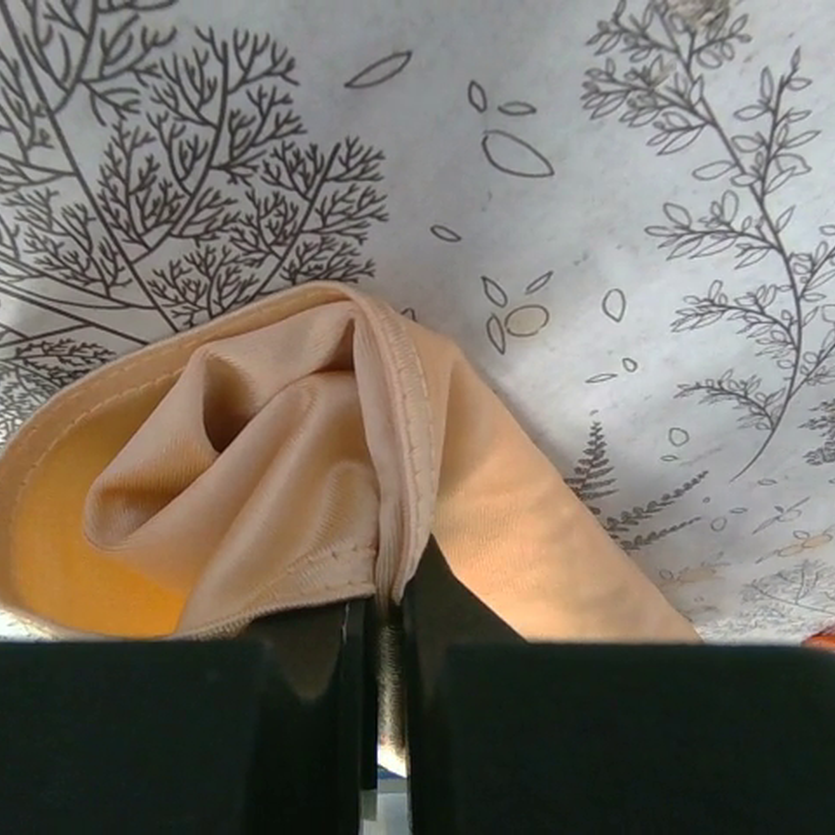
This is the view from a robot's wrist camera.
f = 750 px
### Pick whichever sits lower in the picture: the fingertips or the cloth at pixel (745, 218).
The fingertips.

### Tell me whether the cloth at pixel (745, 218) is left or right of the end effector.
Right.

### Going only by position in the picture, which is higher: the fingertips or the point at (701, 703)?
The fingertips.

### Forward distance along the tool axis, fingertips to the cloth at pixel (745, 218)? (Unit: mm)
9 mm.

